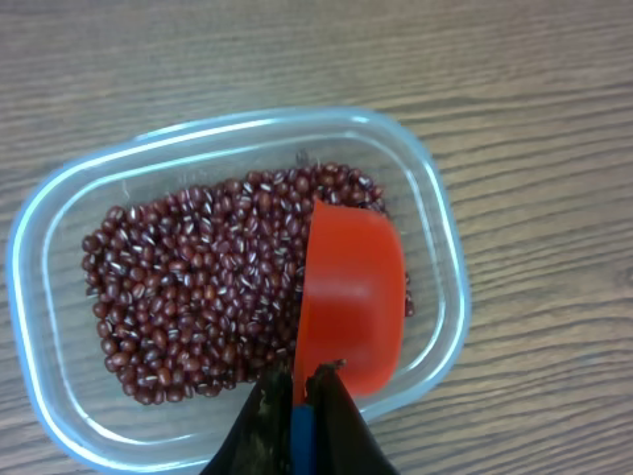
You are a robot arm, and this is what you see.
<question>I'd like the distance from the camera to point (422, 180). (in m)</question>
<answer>roughly 0.17 m</answer>
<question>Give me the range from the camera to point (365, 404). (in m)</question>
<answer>roughly 0.15 m</answer>
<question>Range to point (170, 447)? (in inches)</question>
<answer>roughly 6 in</answer>
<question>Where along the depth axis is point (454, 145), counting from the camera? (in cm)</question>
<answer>roughly 25 cm</answer>
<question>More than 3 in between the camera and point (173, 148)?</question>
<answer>yes</answer>
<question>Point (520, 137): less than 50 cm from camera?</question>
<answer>yes</answer>
